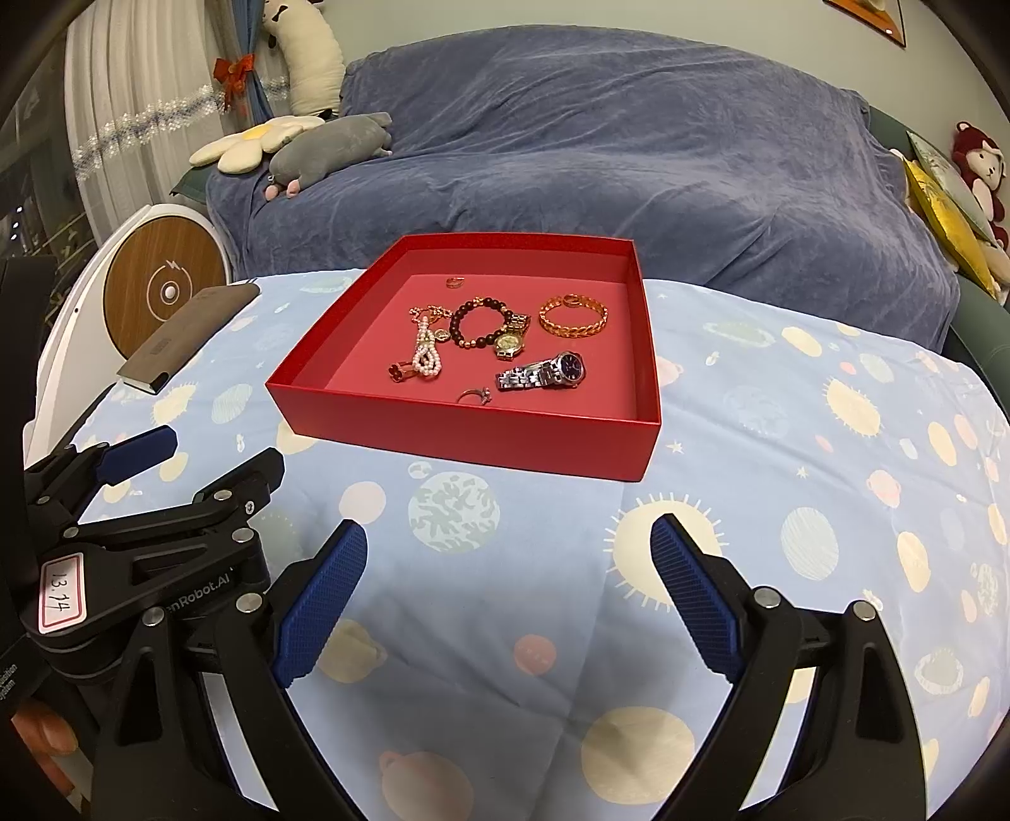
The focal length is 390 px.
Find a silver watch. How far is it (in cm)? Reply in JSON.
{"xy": [562, 372], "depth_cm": 26.1}
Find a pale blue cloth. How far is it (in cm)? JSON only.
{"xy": [489, 583], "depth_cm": 17.8}
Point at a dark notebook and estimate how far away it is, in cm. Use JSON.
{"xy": [212, 309], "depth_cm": 40.0}
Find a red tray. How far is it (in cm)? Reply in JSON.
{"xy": [569, 429], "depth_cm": 19.1}
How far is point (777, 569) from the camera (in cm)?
16.1
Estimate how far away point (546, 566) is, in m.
0.183
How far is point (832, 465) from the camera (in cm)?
19.8
